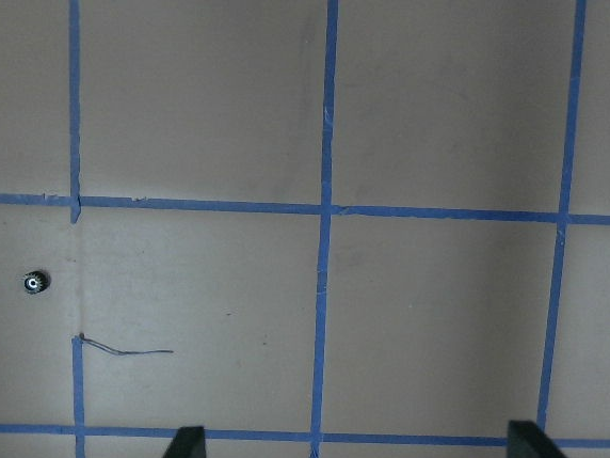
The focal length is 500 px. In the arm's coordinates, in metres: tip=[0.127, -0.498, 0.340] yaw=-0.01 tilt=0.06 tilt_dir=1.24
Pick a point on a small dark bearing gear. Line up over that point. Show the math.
Small dark bearing gear: pixel (35, 282)
Going straight down, the gripper lands at: (324, 293)
Error right in the image ≈ -0.286 m
Error up in the image ≈ 0.019 m
Image right, in the arm's axes = (cos(yaw), sin(yaw)) = (cos(-0.01), sin(-0.01)) = (1.000, -0.010)
Image up, in the arm's axes = (-sin(yaw), cos(yaw)) = (0.010, 1.000)
Move = error right × image right + error up × image up = -0.286 × (1.000, -0.010) + 0.019 × (0.010, 1.000) = (-0.286, 0.022) m
Target = tip + move = (0.127, -0.498) + (-0.286, 0.022) = (-0.159, -0.476) m
Length of the move = √((-0.286)² + 0.022²) = 0.287 m
Already lined up (within 0.02 m)? 0.287 ≥ 0.02, so no
